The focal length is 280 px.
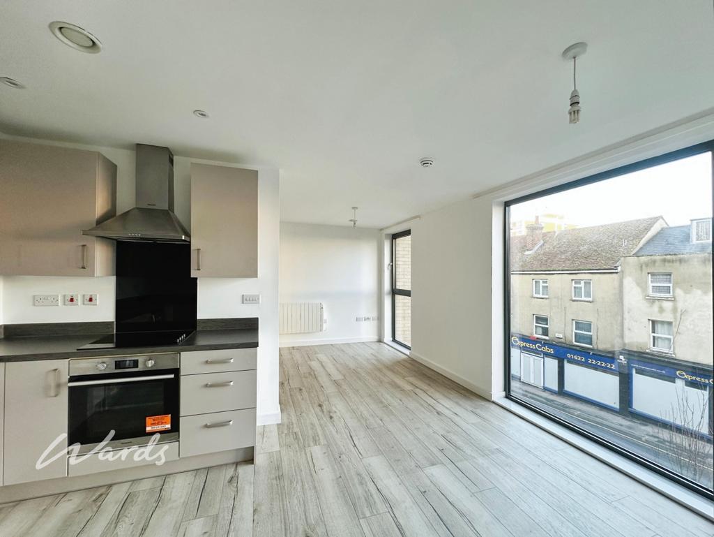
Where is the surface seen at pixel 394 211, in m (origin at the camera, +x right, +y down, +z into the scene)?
(0.61, -0.93, 4.62)

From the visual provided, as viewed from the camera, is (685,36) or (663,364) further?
(663,364)

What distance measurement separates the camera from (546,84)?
1490 mm

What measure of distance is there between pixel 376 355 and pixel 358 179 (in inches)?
132

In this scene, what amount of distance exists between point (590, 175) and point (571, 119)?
1.56 m

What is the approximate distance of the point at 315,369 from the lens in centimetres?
436

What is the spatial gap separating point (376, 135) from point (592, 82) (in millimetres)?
1236

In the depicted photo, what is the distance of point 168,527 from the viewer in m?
1.62

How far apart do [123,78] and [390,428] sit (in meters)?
3.22

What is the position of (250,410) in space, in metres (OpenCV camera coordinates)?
(-0.81, 1.09, 2.16)

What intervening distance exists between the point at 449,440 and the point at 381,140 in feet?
8.58

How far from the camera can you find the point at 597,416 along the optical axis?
246 centimetres

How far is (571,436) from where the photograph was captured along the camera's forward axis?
2.57m

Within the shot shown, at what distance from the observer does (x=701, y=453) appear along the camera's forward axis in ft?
6.19

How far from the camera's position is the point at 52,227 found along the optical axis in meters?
2.04

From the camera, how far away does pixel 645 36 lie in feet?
3.86

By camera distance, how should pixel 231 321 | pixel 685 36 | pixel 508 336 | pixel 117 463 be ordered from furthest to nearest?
pixel 508 336
pixel 231 321
pixel 117 463
pixel 685 36

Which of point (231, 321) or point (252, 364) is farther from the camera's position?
point (231, 321)

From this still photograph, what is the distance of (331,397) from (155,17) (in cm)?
344

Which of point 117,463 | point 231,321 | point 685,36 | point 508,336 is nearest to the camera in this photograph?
point 685,36

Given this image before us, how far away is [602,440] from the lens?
2424 mm

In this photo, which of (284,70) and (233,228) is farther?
(233,228)

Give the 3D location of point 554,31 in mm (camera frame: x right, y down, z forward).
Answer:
(818, -981, 1167)
